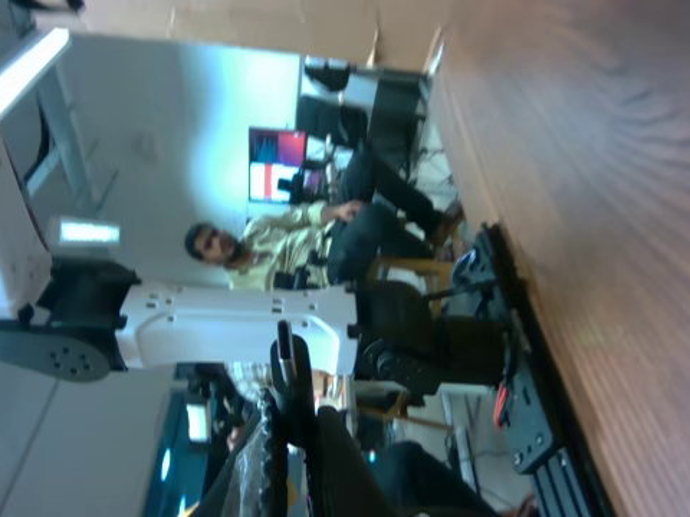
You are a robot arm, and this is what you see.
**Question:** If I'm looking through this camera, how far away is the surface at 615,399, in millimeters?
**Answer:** Depth: 328 millimeters.

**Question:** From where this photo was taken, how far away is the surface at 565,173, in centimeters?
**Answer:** Maybe 41.2 centimeters.

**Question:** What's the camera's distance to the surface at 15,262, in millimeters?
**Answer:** Roughly 321 millimeters from the viewpoint.

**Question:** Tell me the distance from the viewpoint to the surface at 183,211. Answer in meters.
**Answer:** The depth is 3.844 meters.

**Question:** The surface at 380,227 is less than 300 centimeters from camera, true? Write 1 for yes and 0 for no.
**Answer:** 1

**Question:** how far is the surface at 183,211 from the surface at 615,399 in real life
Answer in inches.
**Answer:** Around 152.5 inches, point to point.

